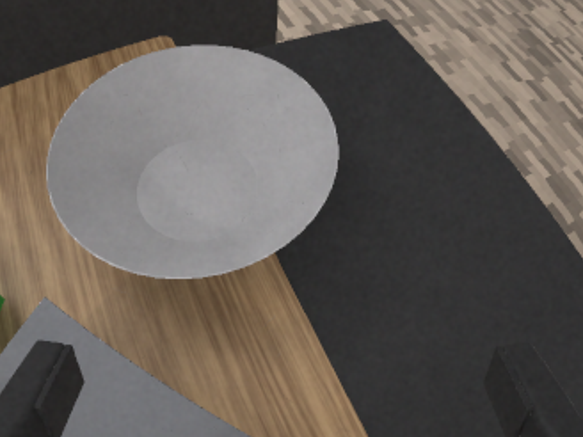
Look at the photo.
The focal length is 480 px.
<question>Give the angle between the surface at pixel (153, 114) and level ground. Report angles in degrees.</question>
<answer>45</answer>
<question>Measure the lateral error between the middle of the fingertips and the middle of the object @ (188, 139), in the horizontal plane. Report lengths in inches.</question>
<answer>5.7</answer>
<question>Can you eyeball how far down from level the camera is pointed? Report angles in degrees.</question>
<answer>59</answer>
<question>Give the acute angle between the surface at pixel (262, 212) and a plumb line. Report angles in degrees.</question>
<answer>47</answer>
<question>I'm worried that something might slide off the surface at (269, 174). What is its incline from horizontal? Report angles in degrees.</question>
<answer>44</answer>
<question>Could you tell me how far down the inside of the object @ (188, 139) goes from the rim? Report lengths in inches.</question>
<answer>1.8</answer>
